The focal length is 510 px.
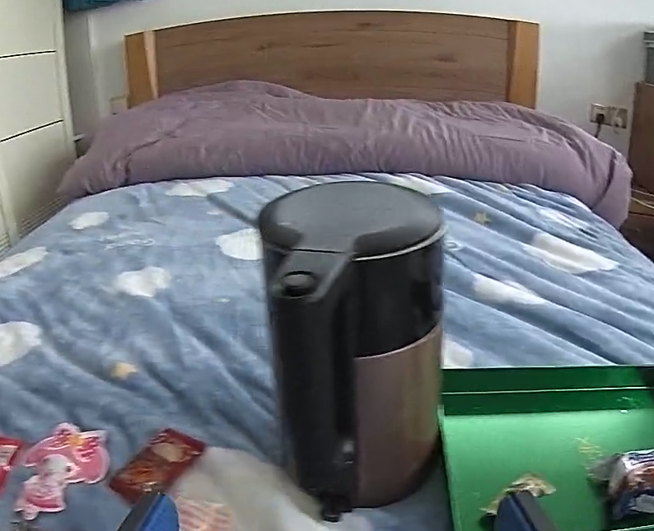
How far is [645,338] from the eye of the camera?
578mm

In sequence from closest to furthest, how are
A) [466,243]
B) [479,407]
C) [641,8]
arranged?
1. [479,407]
2. [466,243]
3. [641,8]

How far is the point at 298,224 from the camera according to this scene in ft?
1.063

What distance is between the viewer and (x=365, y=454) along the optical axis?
359mm

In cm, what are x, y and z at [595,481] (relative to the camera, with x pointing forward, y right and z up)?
(38.1, 24.5, -18.4)

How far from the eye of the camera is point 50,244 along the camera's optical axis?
1.011m

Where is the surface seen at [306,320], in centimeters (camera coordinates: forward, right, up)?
(25.4, -1.0, -2.8)

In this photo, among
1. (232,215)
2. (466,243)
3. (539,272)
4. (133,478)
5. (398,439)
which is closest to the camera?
(398,439)

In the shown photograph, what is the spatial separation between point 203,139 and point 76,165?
1.323ft

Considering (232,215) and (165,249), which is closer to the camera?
(165,249)

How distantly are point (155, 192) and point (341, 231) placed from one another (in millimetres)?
1074

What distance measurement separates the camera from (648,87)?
1.617 meters

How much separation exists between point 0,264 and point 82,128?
1.187 m

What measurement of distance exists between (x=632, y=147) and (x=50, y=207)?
228.7 cm

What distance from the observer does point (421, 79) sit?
5.794 feet

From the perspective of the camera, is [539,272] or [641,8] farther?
[641,8]

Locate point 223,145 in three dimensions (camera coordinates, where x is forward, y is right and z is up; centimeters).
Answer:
(134.9, -27.9, 33.5)

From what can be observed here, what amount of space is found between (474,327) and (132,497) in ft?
1.427

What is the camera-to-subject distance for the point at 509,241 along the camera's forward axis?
2.915 ft

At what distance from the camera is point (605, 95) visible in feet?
5.755

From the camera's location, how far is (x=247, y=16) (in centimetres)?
175.8

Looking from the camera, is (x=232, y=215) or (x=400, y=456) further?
(x=232, y=215)

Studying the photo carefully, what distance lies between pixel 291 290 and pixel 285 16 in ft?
5.738
